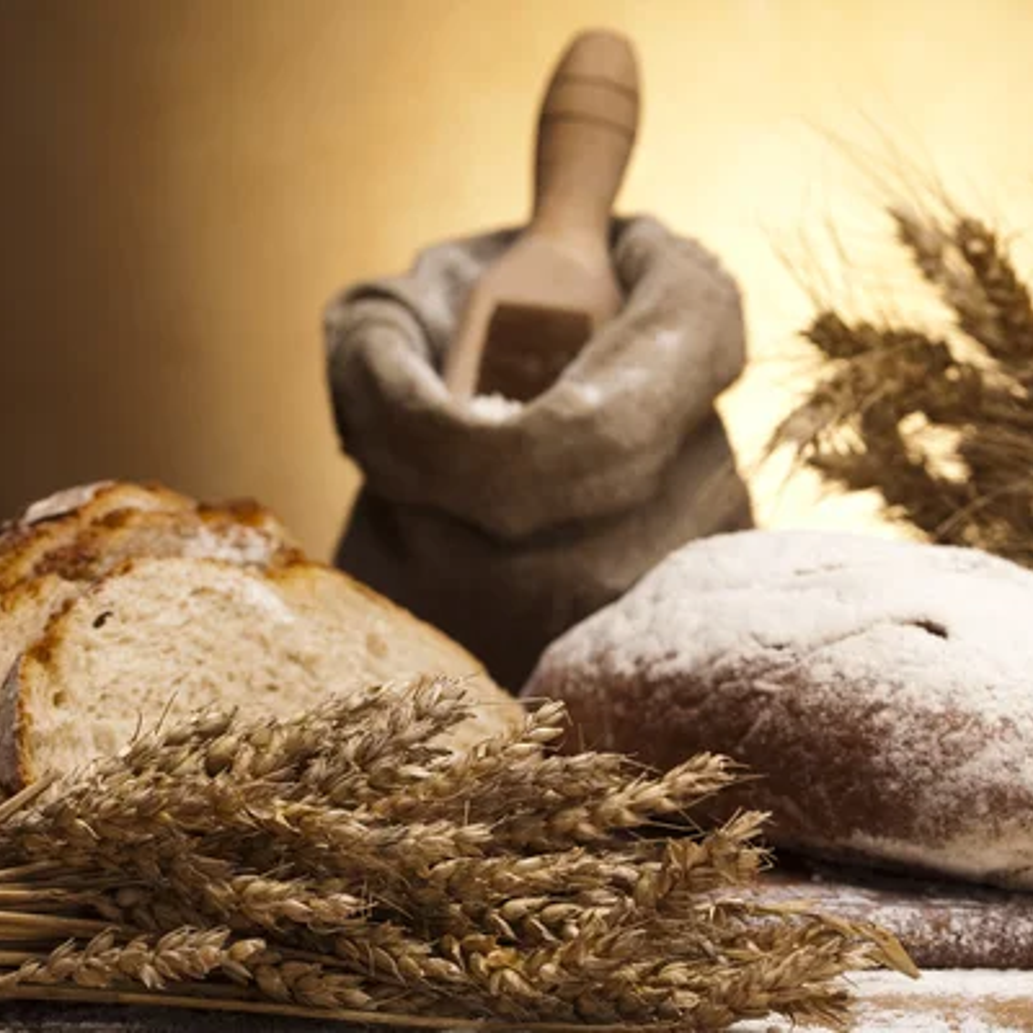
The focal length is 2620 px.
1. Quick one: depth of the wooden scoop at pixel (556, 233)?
About 1096 millimetres.
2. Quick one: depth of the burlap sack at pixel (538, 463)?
About 999 millimetres.
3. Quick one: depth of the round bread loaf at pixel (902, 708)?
About 802 millimetres.
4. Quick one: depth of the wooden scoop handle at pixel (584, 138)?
About 1109 millimetres.
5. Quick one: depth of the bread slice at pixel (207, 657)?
About 846 millimetres.
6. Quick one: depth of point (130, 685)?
About 825 millimetres.
